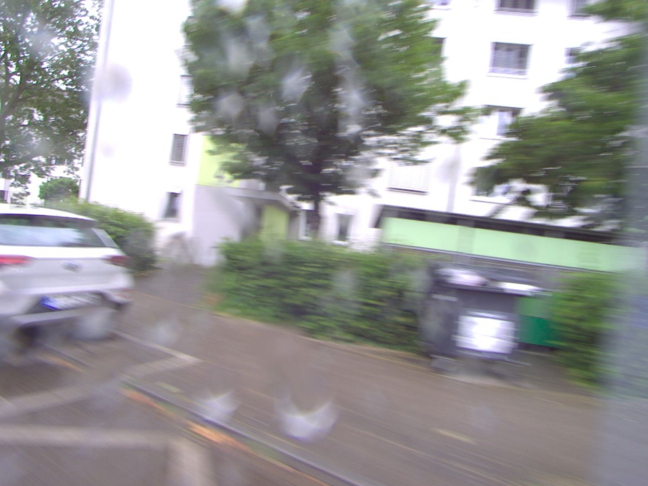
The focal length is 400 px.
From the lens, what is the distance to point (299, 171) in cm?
952

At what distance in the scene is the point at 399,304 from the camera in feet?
20.8

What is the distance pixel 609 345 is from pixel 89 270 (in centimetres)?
698

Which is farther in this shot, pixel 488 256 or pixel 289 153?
pixel 289 153

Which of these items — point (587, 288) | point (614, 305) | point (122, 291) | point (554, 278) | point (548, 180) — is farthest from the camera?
point (548, 180)

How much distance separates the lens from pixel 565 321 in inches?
250

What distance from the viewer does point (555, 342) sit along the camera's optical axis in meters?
6.43

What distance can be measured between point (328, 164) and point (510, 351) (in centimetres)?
546

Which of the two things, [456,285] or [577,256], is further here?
[577,256]

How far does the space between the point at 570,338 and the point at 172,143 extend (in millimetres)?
17660

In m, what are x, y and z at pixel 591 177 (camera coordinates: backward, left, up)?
(-7.12, -4.71, 1.10)

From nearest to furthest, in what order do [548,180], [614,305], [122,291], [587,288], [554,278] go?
1. [122,291]
2. [614,305]
3. [587,288]
4. [554,278]
5. [548,180]

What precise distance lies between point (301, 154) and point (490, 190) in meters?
5.17

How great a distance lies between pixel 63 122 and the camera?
24746 millimetres

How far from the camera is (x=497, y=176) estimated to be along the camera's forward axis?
955 centimetres

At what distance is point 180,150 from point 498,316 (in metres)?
17.1

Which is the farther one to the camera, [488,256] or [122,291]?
[488,256]

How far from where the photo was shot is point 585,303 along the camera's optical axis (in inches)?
251

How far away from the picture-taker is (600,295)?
18.5 ft

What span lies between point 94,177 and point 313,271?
673 inches

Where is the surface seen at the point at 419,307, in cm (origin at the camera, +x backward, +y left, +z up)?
(-609, -146, -95)

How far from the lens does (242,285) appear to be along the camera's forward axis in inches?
294

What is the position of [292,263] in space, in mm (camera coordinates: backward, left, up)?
(-6749, 546, -338)
